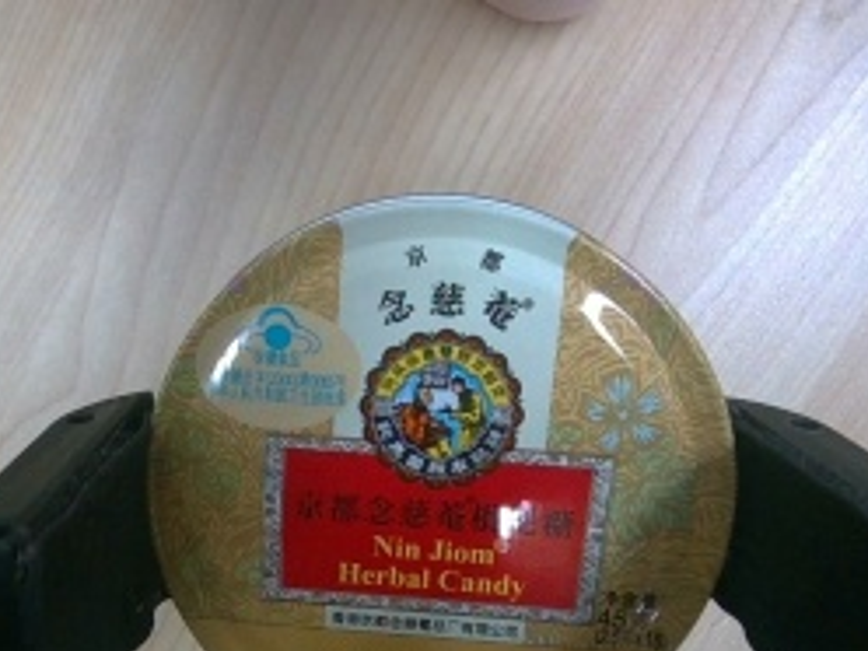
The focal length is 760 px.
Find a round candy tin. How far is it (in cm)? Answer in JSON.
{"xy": [446, 481], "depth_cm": 8.5}
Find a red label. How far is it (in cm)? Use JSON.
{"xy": [460, 544], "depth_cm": 8.7}
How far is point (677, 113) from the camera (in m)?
0.182
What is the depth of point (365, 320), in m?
0.082
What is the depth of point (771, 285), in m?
0.185
